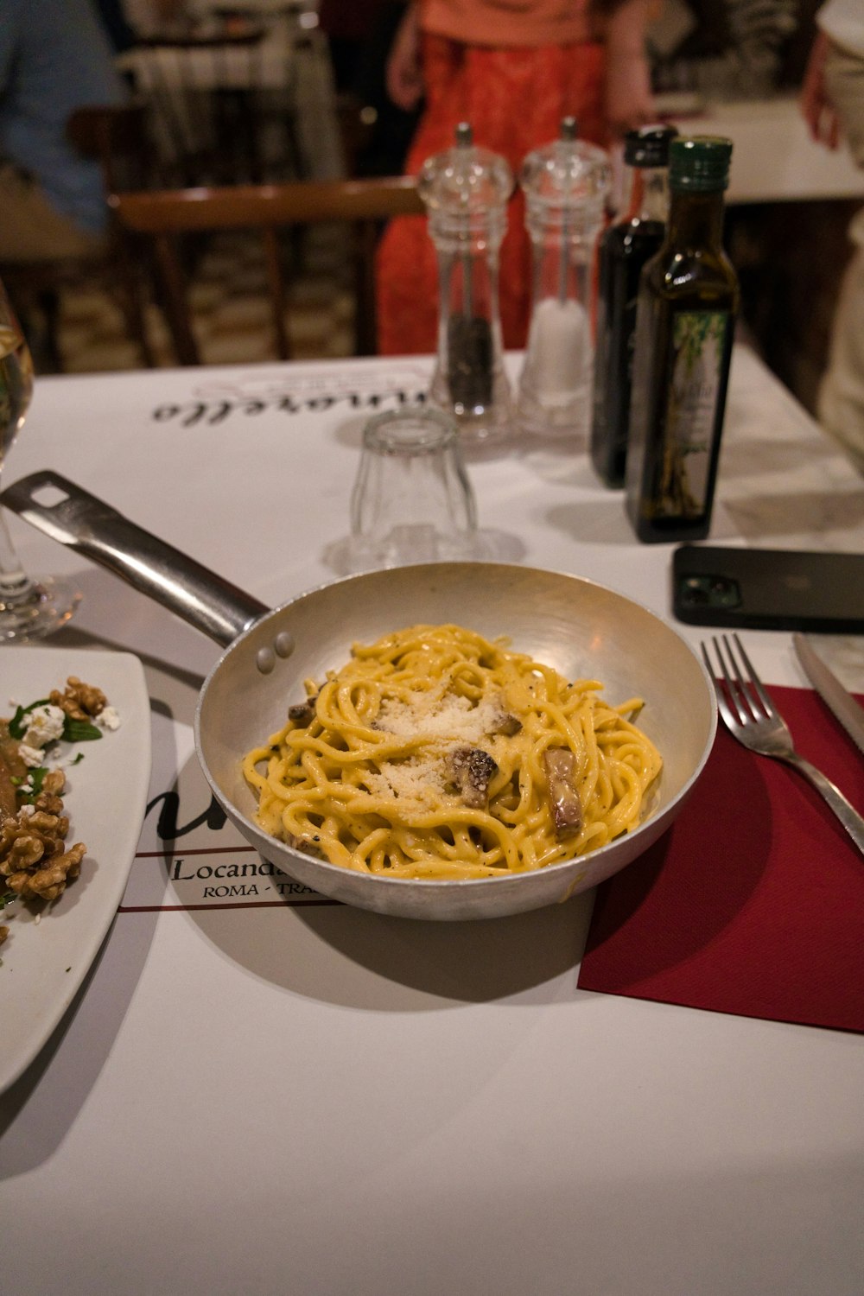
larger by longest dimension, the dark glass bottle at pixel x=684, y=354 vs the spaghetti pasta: the dark glass bottle
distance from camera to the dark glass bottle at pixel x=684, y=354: 65.9 cm
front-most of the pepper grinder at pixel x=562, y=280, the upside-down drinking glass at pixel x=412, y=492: the upside-down drinking glass
